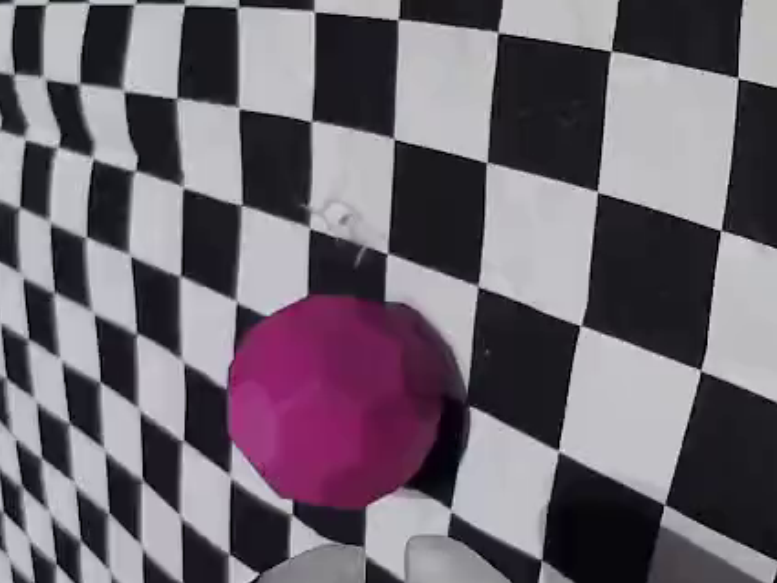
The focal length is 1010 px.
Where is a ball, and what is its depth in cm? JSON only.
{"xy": [342, 399], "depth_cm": 14.5}
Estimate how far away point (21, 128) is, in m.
0.27
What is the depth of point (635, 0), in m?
0.12
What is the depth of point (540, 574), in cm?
15.8
